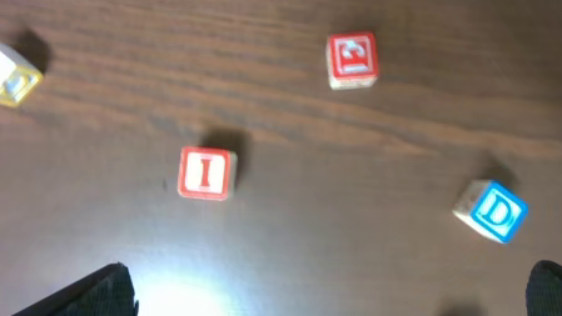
What's the distance to pixel (128, 179) from the camera position? No need to be exact. Reply in plain English.
Its depth is about 297 millimetres.

Pixel (210, 289) is less than 100 millimetres from camera, true? Write 1 for yes and 0 for no.
0

the depth at pixel (112, 282)? No need to be exact. Reply in plain English.
Roughly 94 millimetres from the viewpoint.

What distance separates pixel (326, 297) from the camera? No need to be exact. Reply in plain English.
286 millimetres from the camera.

What's the range from the camera to pixel (426, 103)? No need to be exact. Reply in plain English.
It's about 286 millimetres away.

Please verify whether the lens is less than 370 millimetres from pixel (239, 49). Write 1 for yes and 0 for no.
1

